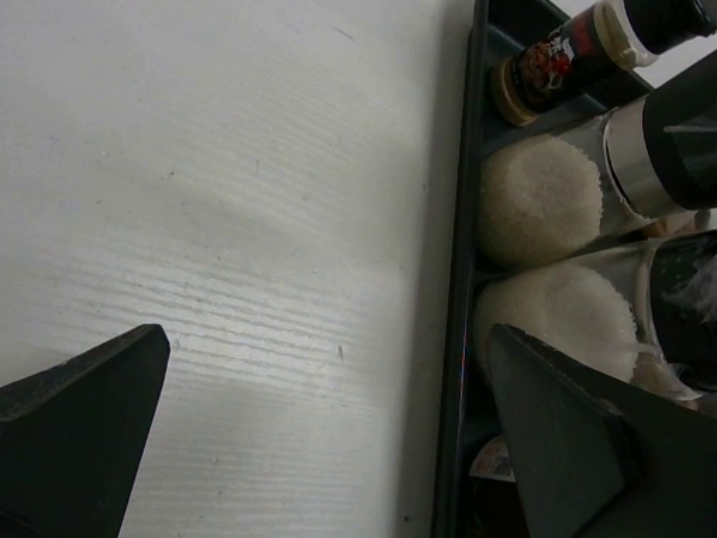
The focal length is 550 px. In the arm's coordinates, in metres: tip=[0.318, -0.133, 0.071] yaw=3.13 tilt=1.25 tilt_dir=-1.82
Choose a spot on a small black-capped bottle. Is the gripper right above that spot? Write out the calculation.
Small black-capped bottle: pixel (672, 4)
Where the gripper would land: (234, 362)
Offset right in the picture ~ 0.142 m
Offset up in the picture ~ 0.150 m
Picture right, in the arm's axes = (cos(yaw), sin(yaw)) = (cos(3.13), sin(3.13)) = (-1.000, 0.012)
Picture up, in the arm's axes = (-sin(yaw), cos(yaw)) = (-0.012, -1.000)
Move = offset right * picture right + offset up * picture up = 0.142 * (-1.000, 0.012) + 0.150 * (-0.012, -1.000) = (-0.144, -0.148) m
Target = tip + move = (0.318, -0.133) + (-0.144, -0.148) = (0.174, -0.281) m
Length of the move = sqrt((-0.144)**2 + (-0.148)**2) = 0.206 m
Lined up (within 0.02 m)? 0.206 >= 0.02, so no
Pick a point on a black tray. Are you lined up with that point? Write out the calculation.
Black tray: pixel (513, 14)
Where the gripper would land: (234, 362)
Offset right in the picture ~ 0.152 m
Offset up in the picture ~ 0.212 m
Picture right, in the arm's axes = (cos(yaw), sin(yaw)) = (cos(3.13), sin(3.13)) = (-1.000, 0.012)
Picture up, in the arm's axes = (-sin(yaw), cos(yaw)) = (-0.012, -1.000)
Move = offset right * picture right + offset up * picture up = 0.152 * (-1.000, 0.012) + 0.212 * (-0.012, -1.000) = (-0.155, -0.210) m
Target = tip + move = (0.318, -0.133) + (-0.155, -0.210) = (0.163, -0.343) m
Length of the move = sqrt((-0.155)**2 + (-0.210)**2) = 0.261 m
Lined up (within 0.02 m)? 0.261 >= 0.02, so no
